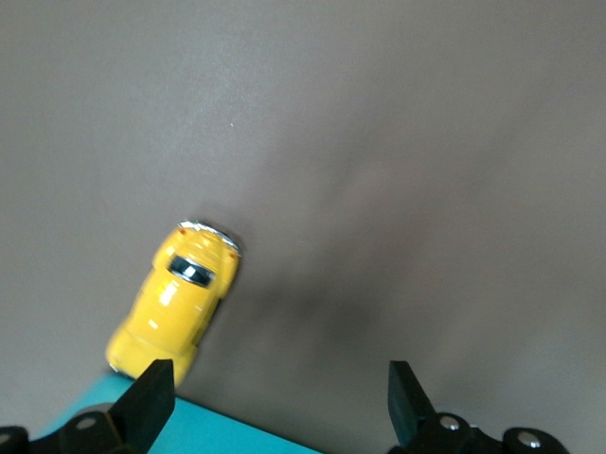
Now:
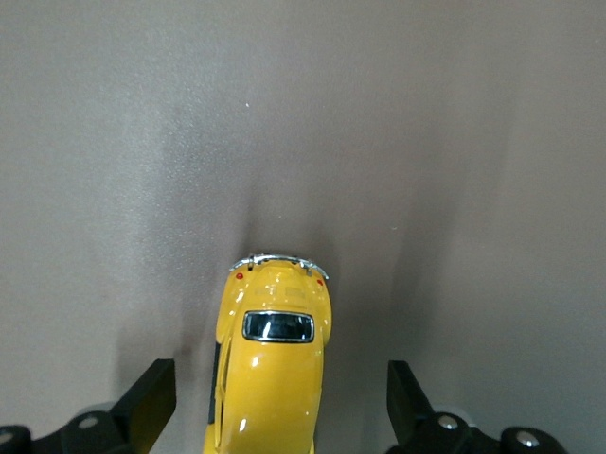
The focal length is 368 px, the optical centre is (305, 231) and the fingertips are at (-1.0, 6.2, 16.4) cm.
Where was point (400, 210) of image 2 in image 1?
[308, 230]
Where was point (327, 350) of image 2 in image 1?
[224, 301]
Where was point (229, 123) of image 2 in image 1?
[215, 132]
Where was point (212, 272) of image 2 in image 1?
[168, 222]
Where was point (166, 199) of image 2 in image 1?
[157, 164]
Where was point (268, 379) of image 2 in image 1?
[172, 300]
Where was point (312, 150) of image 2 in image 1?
[263, 169]
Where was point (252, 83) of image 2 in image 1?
[240, 111]
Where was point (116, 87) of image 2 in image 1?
[151, 82]
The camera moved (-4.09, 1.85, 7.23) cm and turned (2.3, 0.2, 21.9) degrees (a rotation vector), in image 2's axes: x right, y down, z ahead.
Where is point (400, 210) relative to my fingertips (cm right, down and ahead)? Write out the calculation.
In image 1: (308, 230)
Lens distortion: small
Corrected for the turn = (308, 230) rotated by (-2.3, -0.2, -21.9) degrees = (309, 244)
Shift in x = 309 - 400 = -91 px
Pixels from centre = 309 - 305 = 4 px
Depth = (focal length * move right - pixels from centre * move ahead) / shift = (368 * (-4.09) - 4 * 7.23) / (-91) = (-1505.12 - 28.92) / (-91) = -1534.04 / (-91) = 16.9 cm
Right of the camera = (x - centre x) * depth / focal length = (400 - 305) * 16.9 / 368 = 4.4 cm
Down from the camera = (y - centre y) * depth / focal length = (210 - 231) * 16.9 / 368 = -1.0 cm
Offset = (right, down, depth) - fingertips = (4.4, -1.0, 16.9) - (-1.0, 6.2, 16.4) = (5.4, -7.2, 0.5) cm
Between the fingers? no
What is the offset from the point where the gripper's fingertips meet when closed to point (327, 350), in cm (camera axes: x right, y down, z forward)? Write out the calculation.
In image 1: (224, 301)
Lens distortion: small
Corrected for the turn = (224, 301) rotated by (-2.3, -0.2, -21.9) degrees = (257, 342)
Shift in x = 257 - 327 = -70 px
Pixels from centre = 257 - 305 = -48 px
Depth = (focal length * move right - pixels from centre * move ahead) / shift = (368 * (-4.09) - (-48) * 7.23) / (-70) = (-1505.12 - (-347.04)) / (-70) = -1158.08 / (-70) = 16.5 cm
Right of the camera = (x - centre x) * depth / focal length = (327 - 305) * 16.5 / 368 = 1.0 cm
Down from the camera = (y - centre y) * depth / focal length = (350 - 231) * 16.5 / 368 = 5.3 cm
Offset = (right, down, depth) - fingertips = (1.0, 5.3, 16.5) - (-1.0, 6.2, 16.4) = (2.0, -0.9, 0.1) cm
Between the fingers? maybe
